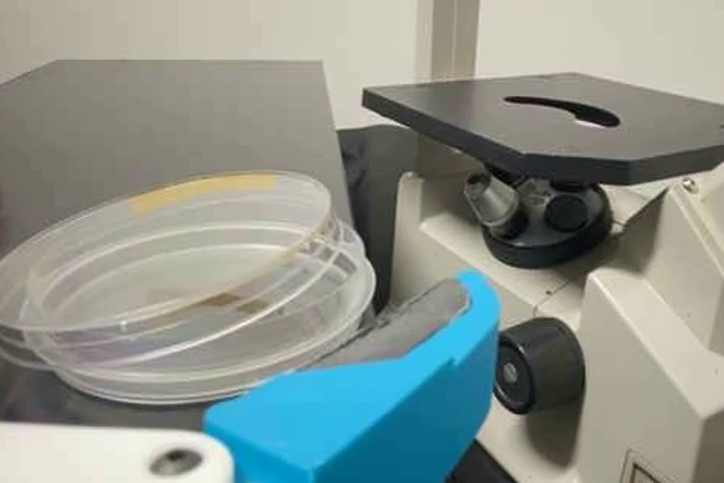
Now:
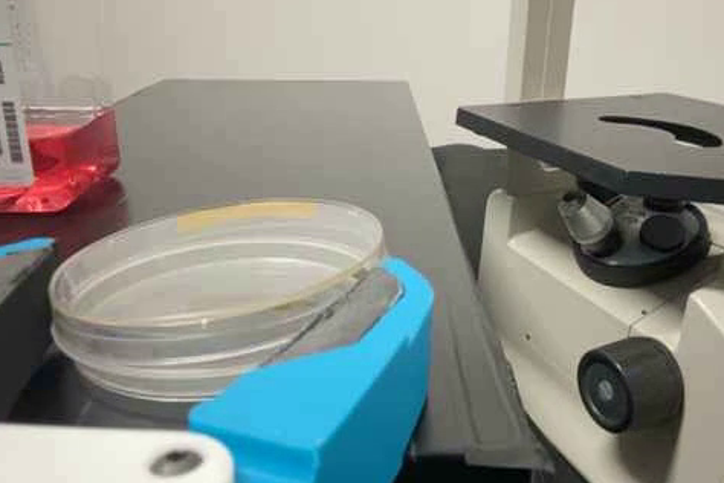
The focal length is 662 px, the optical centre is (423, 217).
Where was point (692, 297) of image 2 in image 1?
[591, 277]
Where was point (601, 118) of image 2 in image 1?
[505, 99]
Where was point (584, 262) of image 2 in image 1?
[492, 244]
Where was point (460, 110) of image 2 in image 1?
[365, 92]
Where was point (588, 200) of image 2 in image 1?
[493, 182]
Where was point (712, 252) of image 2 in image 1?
[614, 231]
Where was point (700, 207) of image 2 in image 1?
[602, 186]
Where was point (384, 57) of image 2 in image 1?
[302, 36]
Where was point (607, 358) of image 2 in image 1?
[511, 341]
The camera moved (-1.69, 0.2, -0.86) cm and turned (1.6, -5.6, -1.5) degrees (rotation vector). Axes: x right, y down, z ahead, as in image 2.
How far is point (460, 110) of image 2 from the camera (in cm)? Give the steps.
Same point in image 1: (365, 92)
Lens distortion: small
With the camera's turn undone = (365, 92) rotated by (-1.6, 5.6, 1.5) degrees = (433, 111)
Shift in x = 433 - 460 = -27 px
Pixels from centre = 433 - 423 = 10 px
Depth = (focal length * move right - pixels from centre * move ahead) / shift = (662 * (-1.69) - 10 * (-0.86)) / (-27) = (-1118.78 - (-8.6)) / (-27) = -1110.18 / (-27) = 41.1 cm
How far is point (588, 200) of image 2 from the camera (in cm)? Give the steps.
Same point in image 1: (493, 182)
Lens distortion: small
With the camera's turn undone = (493, 182) rotated by (-1.6, 5.6, 1.5) degrees = (560, 203)
Shift in x = 560 - 588 = -28 px
Pixels from centre = 560 - 423 = 137 px
Depth = (focal length * move right - pixels from centre * move ahead) / shift = (662 * (-1.69) - 137 * (-0.86)) / (-28) = (-1118.78 - (-117.82)) / (-28) = -1000.96 / (-28) = 35.7 cm
